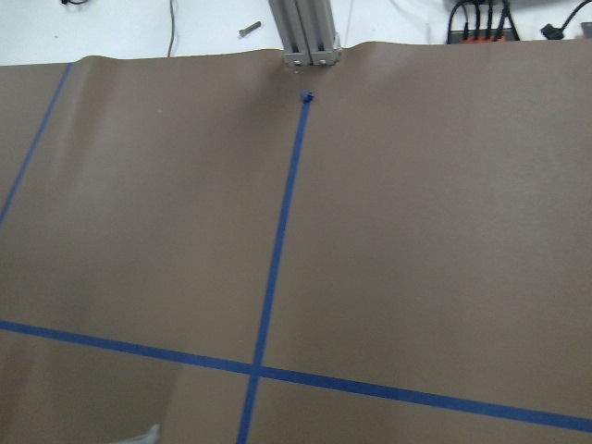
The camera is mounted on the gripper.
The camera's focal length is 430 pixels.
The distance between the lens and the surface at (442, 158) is 46.7 cm.
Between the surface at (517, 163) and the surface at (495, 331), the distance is 17.7 cm.
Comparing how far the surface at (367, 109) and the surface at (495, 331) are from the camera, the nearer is the surface at (495, 331).
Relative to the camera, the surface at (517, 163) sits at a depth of 44.4 cm.
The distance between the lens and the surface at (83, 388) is 46.0 cm.
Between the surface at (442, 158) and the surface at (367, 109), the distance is 11.1 cm.
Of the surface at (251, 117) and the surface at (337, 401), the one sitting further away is the surface at (251, 117).
